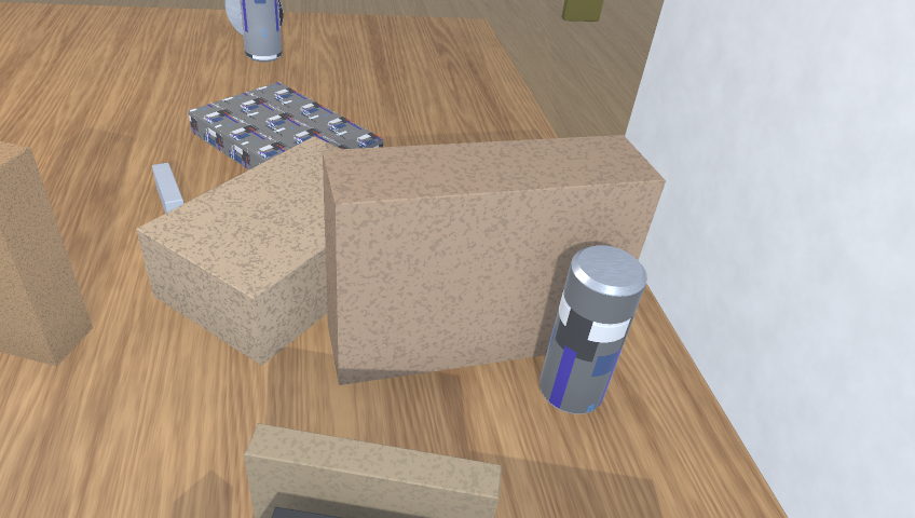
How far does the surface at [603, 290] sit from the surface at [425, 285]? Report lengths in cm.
12.6 cm
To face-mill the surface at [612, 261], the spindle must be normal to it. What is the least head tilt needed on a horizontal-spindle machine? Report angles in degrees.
90 degrees
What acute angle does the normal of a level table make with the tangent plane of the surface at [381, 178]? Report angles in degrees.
90 degrees
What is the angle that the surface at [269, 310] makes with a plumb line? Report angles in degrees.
0 degrees
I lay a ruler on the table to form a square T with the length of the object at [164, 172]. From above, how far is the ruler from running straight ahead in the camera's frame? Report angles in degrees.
61 degrees
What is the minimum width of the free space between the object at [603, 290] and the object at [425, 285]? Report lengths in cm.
1.4 cm
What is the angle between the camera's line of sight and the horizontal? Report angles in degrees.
39 degrees
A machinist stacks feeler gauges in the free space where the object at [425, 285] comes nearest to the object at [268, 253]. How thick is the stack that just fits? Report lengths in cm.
1.0 cm
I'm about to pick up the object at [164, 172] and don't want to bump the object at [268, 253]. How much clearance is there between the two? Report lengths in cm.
6.1 cm
